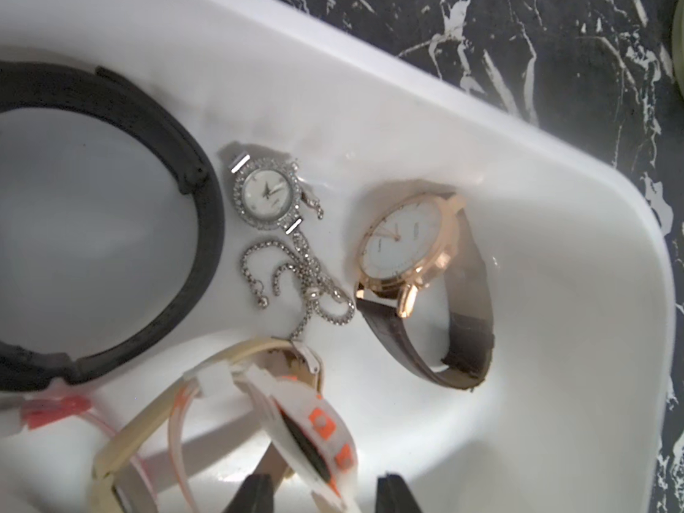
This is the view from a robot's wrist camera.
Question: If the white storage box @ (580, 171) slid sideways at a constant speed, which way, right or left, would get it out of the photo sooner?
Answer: right

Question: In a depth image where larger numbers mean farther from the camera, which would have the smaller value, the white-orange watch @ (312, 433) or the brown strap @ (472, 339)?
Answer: the white-orange watch

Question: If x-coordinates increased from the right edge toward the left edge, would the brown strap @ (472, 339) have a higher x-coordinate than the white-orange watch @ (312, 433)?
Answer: no

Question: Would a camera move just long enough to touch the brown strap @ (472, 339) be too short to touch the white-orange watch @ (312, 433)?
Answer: no

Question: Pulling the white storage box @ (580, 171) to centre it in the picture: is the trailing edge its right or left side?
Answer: right

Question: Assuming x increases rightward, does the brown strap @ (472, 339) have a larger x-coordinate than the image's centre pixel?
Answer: yes

